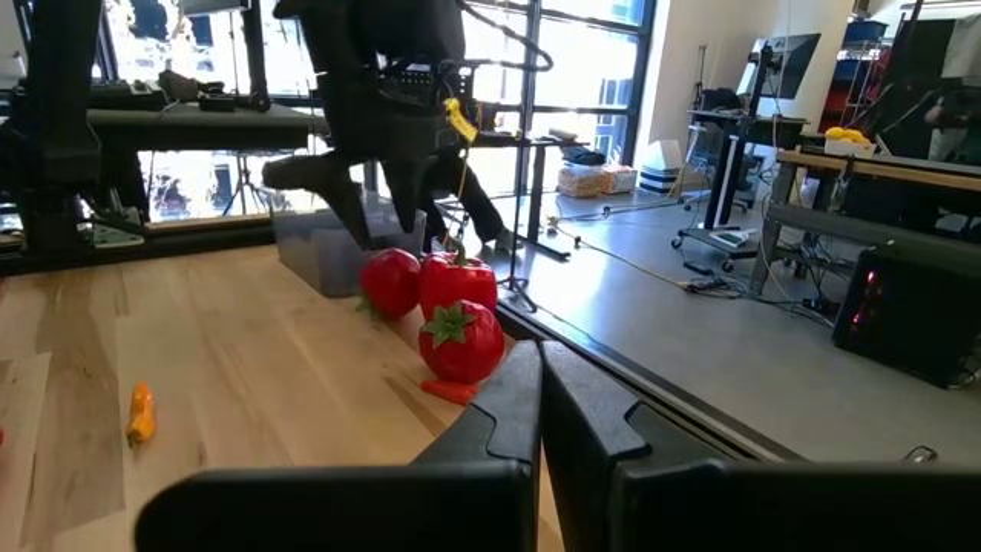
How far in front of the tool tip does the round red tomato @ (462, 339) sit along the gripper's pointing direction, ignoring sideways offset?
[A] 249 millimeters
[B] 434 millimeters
[A] 249 millimeters
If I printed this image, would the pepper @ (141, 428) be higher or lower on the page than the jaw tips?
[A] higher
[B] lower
[B] lower
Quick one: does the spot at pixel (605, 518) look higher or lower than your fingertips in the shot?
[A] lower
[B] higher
[A] lower
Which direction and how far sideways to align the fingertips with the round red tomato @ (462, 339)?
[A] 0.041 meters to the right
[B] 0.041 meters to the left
[B] 0.041 meters to the left
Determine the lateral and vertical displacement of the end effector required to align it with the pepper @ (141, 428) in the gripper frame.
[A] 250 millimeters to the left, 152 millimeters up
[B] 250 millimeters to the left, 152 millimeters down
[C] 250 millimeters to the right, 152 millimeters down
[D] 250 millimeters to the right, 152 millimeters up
[B] 250 millimeters to the left, 152 millimeters down
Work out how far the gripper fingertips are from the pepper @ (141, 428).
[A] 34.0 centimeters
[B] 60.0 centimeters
[A] 34.0 centimeters
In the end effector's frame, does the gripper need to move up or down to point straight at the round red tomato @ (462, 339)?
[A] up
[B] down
[B] down
